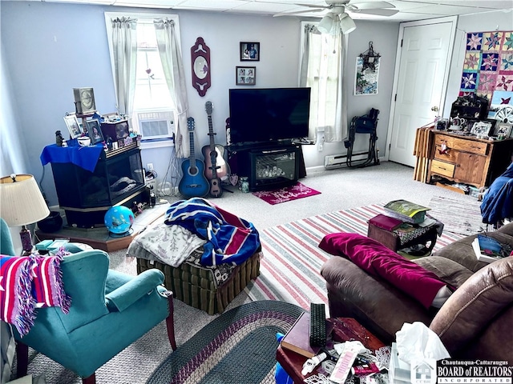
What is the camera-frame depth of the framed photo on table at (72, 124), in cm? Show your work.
Edges: (68, 114), (77, 137)
Physical size across the line of sight: about 23.7 cm
Size in pixels = sqrt((77 - 68)^2 + (137 - 114)^2) = 25 px
Focal length: about 350 px
Distance from the camera = focal length * physical size / size in pixels = 350 * 23.7 / 25 = 331.8 cm
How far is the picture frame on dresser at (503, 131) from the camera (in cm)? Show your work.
Edges: (496, 128), (512, 128)
Physical size across the line of sight: about 21.2 cm
Size in pixels = 512 - 496 = 16 px
Distance from the camera = focal length * physical size / size in pixels = 350 * 21.2 / 16 = 463.8 cm
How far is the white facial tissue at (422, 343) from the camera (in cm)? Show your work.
Edges: (397, 352), (448, 352)
Physical size across the line of sight: about 16.8 cm
Size in pixels = 448 - 397 = 51 px
Distance from the camera = focal length * physical size / size in pixels = 350 * 16.8 / 51 = 115.3 cm
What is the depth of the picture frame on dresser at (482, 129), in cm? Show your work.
Edges: (470, 129), (490, 129)
Physical size across the line of sight: about 25.7 cm
Size in pixels = 490 - 470 = 20 px
Distance from the camera = focal length * physical size / size in pixels = 350 * 25.7 / 20 = 449.8 cm
